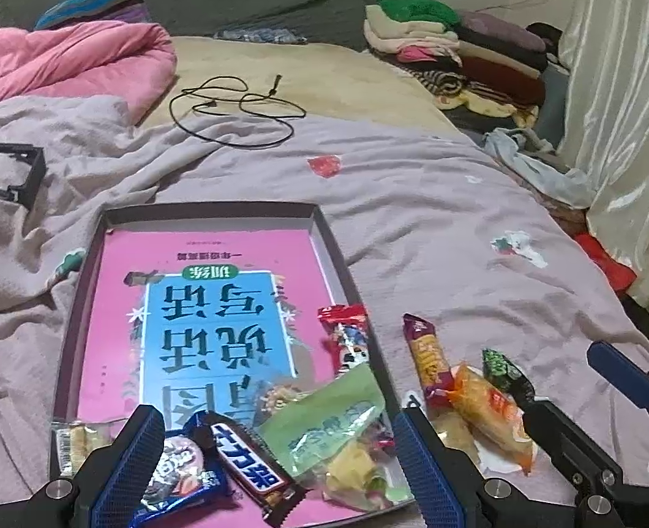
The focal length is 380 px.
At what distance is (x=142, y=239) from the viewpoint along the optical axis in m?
0.339

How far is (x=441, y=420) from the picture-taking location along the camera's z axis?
253mm

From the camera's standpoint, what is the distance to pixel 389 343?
31.7cm

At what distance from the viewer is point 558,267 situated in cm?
46.1

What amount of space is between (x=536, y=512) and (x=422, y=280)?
331 millimetres

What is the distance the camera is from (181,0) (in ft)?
4.942

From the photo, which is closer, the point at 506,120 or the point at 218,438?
the point at 218,438

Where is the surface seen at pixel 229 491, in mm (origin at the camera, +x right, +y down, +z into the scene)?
(-53, 131, 184)

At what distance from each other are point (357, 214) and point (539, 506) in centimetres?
40.2

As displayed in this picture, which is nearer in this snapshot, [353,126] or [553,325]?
[553,325]

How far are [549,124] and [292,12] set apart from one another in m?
1.411

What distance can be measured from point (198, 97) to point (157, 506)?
0.811 metres

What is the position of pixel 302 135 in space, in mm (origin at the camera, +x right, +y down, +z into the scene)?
(-35, -227, 637)

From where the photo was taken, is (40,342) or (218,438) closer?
(218,438)

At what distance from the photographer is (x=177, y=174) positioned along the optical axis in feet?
1.487

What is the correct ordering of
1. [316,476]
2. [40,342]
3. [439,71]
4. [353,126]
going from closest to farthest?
[316,476] → [40,342] → [353,126] → [439,71]

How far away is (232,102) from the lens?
2.480 ft

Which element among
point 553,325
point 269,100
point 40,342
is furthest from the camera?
point 269,100

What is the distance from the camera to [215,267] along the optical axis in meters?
0.339

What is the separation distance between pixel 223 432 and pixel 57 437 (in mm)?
102

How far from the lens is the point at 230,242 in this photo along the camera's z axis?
0.366 metres

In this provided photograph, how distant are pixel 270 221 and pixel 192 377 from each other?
19.2 cm

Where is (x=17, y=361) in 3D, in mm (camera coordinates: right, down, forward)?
(-240, 70, 217)
